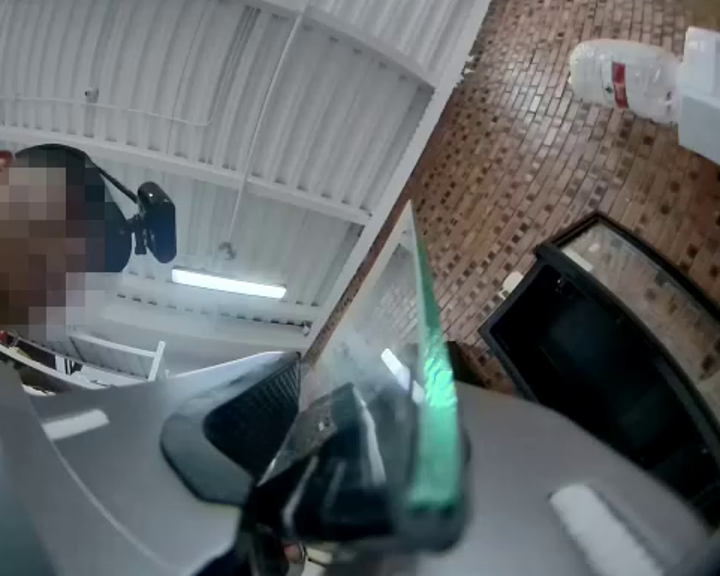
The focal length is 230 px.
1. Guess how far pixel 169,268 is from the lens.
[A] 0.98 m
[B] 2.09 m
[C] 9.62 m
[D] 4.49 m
B
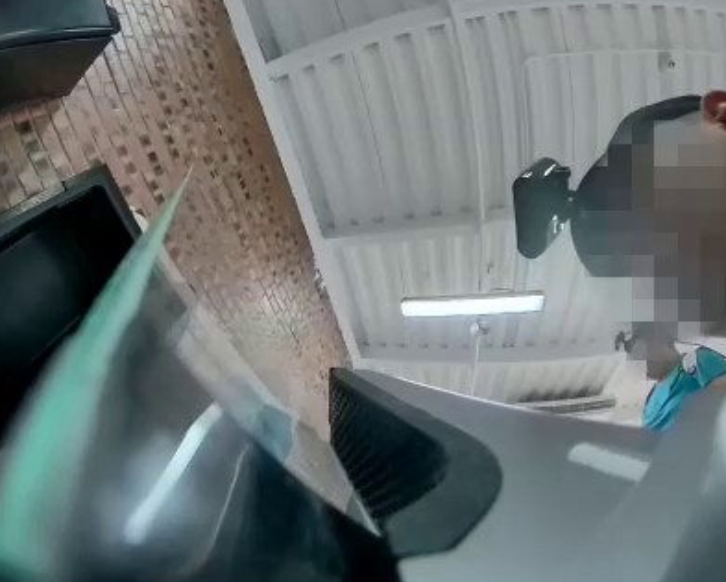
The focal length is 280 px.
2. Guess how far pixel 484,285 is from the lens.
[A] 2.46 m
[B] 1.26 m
A
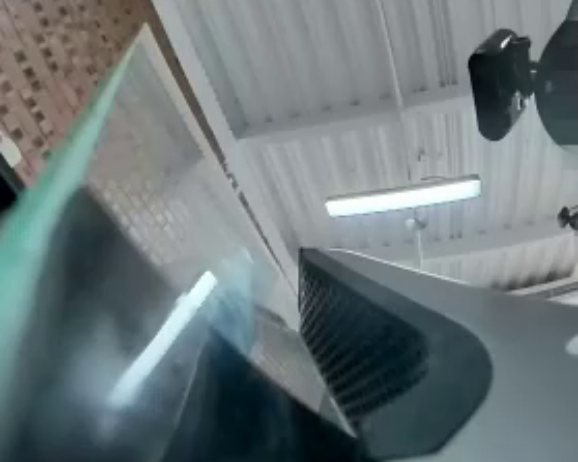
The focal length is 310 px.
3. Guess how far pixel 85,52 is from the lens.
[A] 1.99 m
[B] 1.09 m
B
